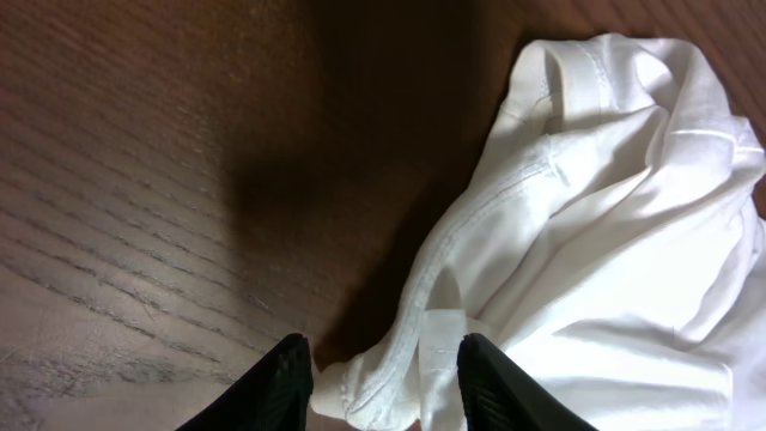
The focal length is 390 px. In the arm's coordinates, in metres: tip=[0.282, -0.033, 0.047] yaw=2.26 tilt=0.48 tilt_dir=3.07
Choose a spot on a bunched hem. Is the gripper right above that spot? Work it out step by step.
Bunched hem: at (401, 358)
Spot straight below the gripper: (331, 286)
Offset right in the picture ≈ 0.013 m
Offset up in the picture ≈ -0.014 m
Picture right, in the arm's axes = (cos(yaw), sin(yaw)) = (cos(2.26), sin(2.26)) = (-0.636, 0.772)
Picture up, in the arm's axes = (-sin(yaw), cos(yaw)) = (-0.772, -0.636)
Move = offset right · picture right + offset up · picture up = 0.013 · (-0.636, 0.772) + (-0.014) · (-0.772, -0.636) = (0.003, 0.019) m
Target = tip + move = (0.282, -0.033) + (0.003, 0.019) = (0.285, -0.014) m
Distance to move = √(0.003² + 0.019²) = 0.019 m
Lined up (within 0.02 m)? 0.019 < 0.02, so yes
